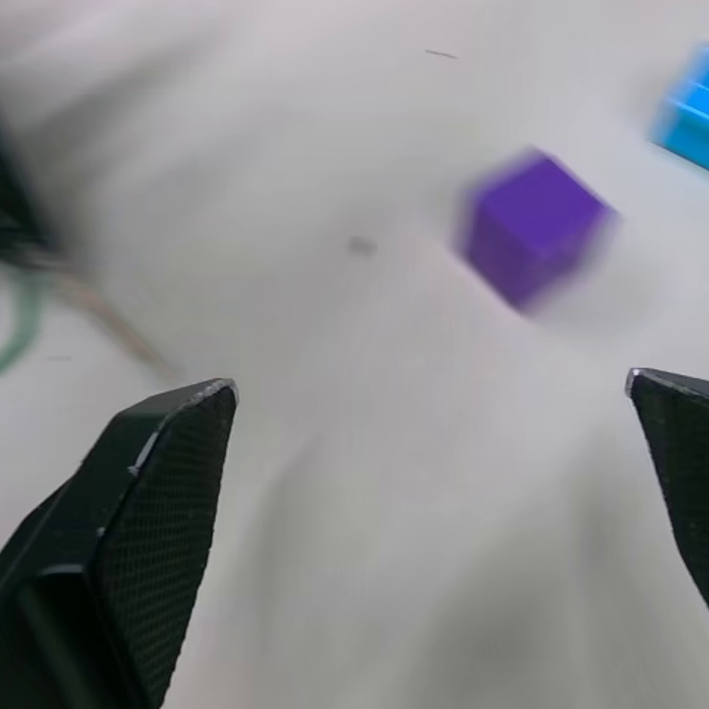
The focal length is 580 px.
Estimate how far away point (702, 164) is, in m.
0.210
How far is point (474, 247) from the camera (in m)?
0.172
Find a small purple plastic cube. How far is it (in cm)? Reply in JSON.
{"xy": [536, 220], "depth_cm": 15.6}
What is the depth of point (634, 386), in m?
0.104
